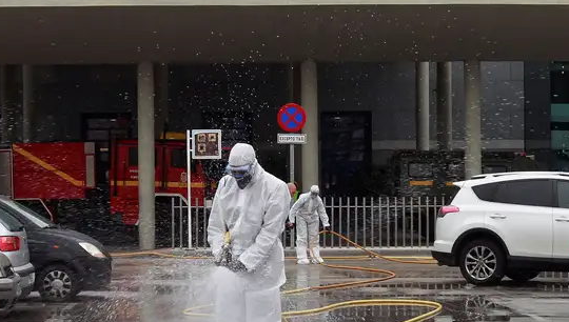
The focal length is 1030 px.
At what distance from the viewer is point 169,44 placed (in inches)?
934

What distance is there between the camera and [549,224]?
1581 centimetres

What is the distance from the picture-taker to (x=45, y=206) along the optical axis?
25256 millimetres

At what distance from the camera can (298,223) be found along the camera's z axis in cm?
2025

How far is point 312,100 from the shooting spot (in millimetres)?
25263

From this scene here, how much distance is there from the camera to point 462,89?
36.1 metres

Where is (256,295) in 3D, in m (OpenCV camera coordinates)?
(-0.20, 0.96, 7.44)

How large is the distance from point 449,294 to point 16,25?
11643 mm

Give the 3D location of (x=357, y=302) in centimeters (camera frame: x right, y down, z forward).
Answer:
(96, 187, 1385)

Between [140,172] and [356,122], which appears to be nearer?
[140,172]

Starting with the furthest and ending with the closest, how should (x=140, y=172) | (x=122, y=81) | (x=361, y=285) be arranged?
(x=122, y=81) > (x=140, y=172) > (x=361, y=285)

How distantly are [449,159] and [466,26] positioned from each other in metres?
4.92

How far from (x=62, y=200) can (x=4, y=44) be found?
15.7 ft

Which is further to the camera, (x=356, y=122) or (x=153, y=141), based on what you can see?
(x=356, y=122)

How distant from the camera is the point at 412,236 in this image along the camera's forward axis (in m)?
23.3

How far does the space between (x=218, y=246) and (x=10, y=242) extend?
219 inches

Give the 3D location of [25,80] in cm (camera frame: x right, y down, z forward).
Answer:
(-762, -237, 2972)

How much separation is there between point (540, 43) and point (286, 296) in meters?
12.6

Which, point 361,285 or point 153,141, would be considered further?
point 153,141

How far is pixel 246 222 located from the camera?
763 centimetres

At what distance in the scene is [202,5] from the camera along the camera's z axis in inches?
838

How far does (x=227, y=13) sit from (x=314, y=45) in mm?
2993

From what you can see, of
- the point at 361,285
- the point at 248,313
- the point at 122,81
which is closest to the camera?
the point at 248,313
